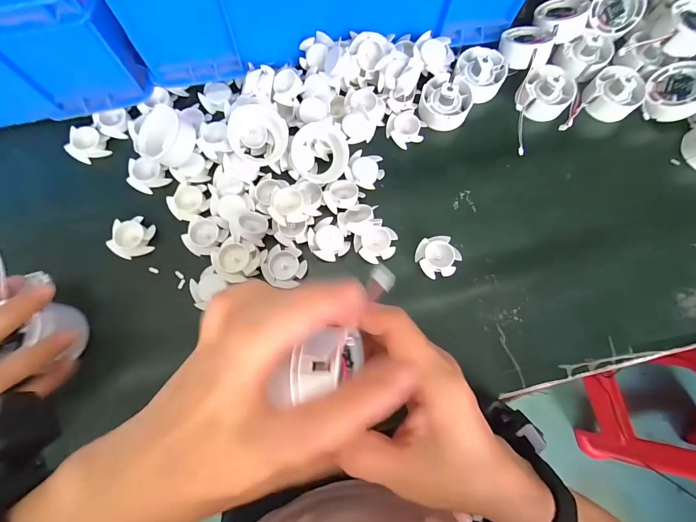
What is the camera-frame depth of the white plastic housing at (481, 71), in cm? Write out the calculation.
Edges: (468, 48), (495, 95)
True span across the view: about 6.1 cm
Span in the image = sqrt((495 - 468)^2 + (95 - 48)^2) = 54 px
Focal length: about 320 px
Distance = focal length * true span / span in the image = 320 * 6.1 / 54 = 36.1 cm
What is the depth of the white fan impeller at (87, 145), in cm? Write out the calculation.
Edges: (65, 151), (111, 151)
True span across the view: about 4.9 cm
Span in the image = 111 - 65 = 46 px
Distance = focal length * true span / span in the image = 320 * 4.9 / 46 = 34.1 cm
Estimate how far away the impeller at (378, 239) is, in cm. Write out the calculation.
Edges: (359, 228), (391, 257)
True span across the view: about 4.2 cm
Span in the image = sqrt((391 - 359)^2 + (257 - 228)^2) = 43 px
Distance = focal length * true span / span in the image = 320 * 4.2 / 43 = 31.3 cm
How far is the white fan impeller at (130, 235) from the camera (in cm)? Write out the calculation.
Edges: (107, 247), (154, 247)
True span across the view: about 4.7 cm
Span in the image = 154 - 107 = 47 px
Distance = focal length * true span / span in the image = 320 * 4.7 / 47 = 32.0 cm
